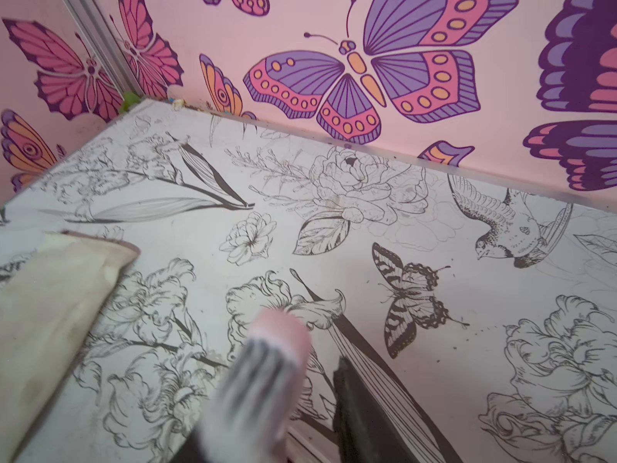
depth of the spot at pixel 254,136
A) 20 cm B) 38 cm
-> B)
In this photo, does the spot at pixel 101,309 lie less than 9.8 cm from the point the shot was taken from?
A) Yes B) No
-> B)
Distance of the spot at pixel 394,58 from the lens?
A) 15 cm B) 28 cm
-> B)
